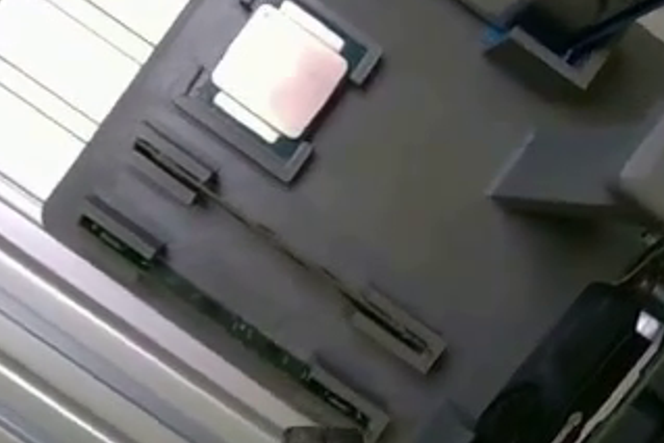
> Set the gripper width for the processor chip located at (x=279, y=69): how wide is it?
4 centimetres
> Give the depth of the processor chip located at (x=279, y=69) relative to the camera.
31 centimetres
